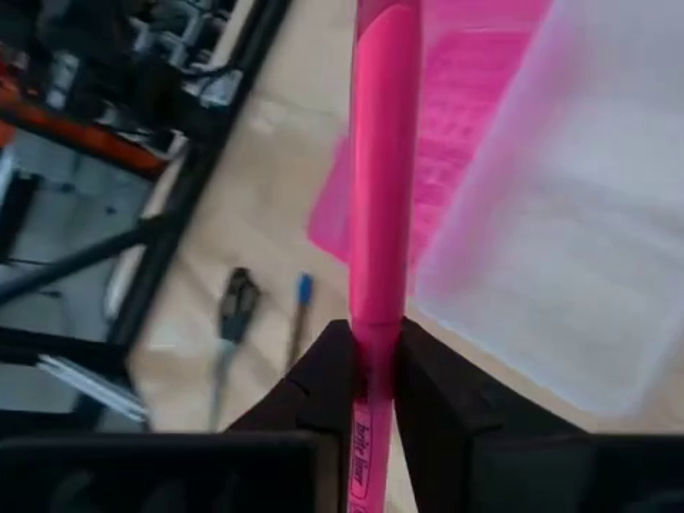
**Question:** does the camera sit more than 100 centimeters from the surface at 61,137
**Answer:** Yep.

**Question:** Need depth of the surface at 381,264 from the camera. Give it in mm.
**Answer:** 80

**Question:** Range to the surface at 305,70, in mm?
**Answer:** 500

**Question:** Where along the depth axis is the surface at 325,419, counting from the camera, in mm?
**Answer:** 61

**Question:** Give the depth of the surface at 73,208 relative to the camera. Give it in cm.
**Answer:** 314

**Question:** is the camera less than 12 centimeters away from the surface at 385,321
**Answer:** Yep.

